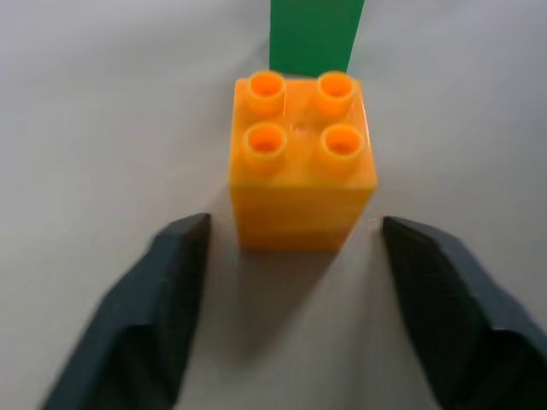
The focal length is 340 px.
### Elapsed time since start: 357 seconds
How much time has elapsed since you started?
357 seconds have elapsed since the start.

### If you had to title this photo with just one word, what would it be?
Blocks

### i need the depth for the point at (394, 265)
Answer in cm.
9.2

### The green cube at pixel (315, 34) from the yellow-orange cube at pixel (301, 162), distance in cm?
6.7

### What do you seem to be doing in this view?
I seem to be lining up my gripper to pick up a toy building block.

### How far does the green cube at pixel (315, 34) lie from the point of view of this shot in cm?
11.8

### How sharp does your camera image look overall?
The image is rather soft and blurry, especially around the dark gripper fingers.

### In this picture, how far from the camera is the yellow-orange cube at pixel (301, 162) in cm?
7.6

